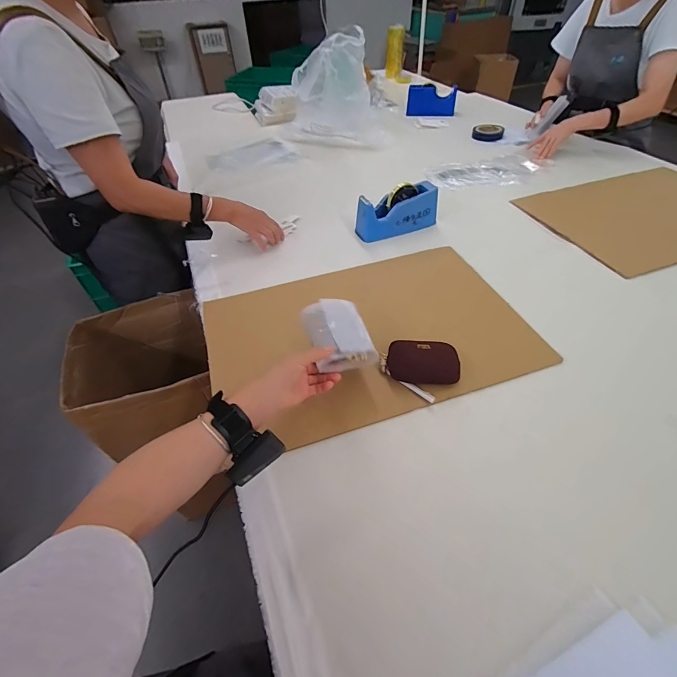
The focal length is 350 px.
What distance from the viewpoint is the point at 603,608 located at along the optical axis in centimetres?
37.7

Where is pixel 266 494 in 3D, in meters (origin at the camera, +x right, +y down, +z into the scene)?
(-0.094, 0.204, 0.463)

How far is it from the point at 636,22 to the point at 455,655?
1.53 metres

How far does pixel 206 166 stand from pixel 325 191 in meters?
0.47

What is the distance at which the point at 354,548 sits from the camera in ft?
1.39

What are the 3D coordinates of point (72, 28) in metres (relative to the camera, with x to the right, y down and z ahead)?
(-0.472, -0.551, 0.627)

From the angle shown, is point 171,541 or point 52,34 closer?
point 171,541

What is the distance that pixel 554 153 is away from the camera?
109.4 centimetres

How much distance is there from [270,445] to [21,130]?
0.81 metres

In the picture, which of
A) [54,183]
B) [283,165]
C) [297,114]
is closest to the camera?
[54,183]

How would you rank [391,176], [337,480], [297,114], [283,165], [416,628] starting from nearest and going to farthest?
[416,628] < [337,480] < [391,176] < [283,165] < [297,114]

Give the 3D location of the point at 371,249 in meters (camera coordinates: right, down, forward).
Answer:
(0.080, -0.218, 0.866)

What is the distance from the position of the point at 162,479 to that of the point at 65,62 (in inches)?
28.11

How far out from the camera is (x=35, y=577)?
217 millimetres

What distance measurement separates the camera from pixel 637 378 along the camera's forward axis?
57.3 cm

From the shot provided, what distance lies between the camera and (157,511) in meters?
0.35

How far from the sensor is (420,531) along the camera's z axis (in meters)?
0.43

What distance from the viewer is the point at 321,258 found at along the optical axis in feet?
2.76

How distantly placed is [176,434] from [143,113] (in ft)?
2.29

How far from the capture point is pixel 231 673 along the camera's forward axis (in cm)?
40.7

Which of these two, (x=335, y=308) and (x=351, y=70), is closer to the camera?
(x=335, y=308)

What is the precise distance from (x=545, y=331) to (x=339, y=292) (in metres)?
0.38

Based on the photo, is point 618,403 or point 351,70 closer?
point 618,403
